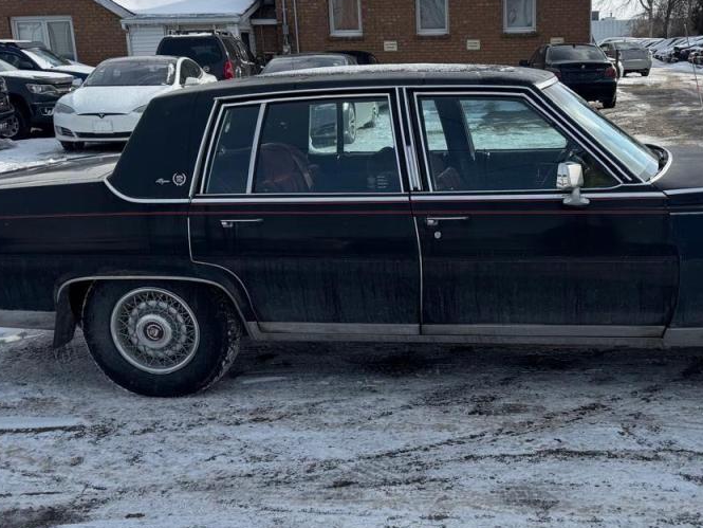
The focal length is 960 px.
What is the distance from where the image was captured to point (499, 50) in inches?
1041

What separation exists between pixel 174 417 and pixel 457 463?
1573 mm

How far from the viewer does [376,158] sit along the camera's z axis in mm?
4881

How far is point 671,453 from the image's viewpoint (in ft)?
13.5

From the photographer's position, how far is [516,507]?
3.75 metres

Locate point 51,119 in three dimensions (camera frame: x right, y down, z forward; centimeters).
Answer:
(-555, -267, 1914)

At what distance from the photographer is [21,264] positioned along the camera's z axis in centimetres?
527

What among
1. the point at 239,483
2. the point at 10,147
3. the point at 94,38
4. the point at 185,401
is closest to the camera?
the point at 239,483

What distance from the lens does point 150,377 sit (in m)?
5.23

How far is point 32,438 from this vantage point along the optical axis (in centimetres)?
486

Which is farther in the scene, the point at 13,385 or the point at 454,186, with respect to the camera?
the point at 13,385

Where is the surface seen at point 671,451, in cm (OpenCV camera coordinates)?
(144, 84, 413)

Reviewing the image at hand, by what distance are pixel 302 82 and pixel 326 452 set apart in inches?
75.1

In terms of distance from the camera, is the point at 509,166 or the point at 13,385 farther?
the point at 13,385

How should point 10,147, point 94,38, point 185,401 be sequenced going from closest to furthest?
point 185,401 < point 10,147 < point 94,38

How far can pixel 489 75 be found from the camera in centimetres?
487

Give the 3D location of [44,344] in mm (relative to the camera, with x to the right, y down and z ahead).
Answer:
(-1940, 526, 6416)

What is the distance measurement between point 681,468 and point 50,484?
2.75 meters

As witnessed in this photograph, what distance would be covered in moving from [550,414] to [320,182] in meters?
1.64

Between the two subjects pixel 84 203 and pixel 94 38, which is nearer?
pixel 84 203

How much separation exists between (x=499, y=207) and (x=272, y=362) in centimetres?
184

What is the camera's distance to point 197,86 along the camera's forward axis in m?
5.35

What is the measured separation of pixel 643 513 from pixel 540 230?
1.50m
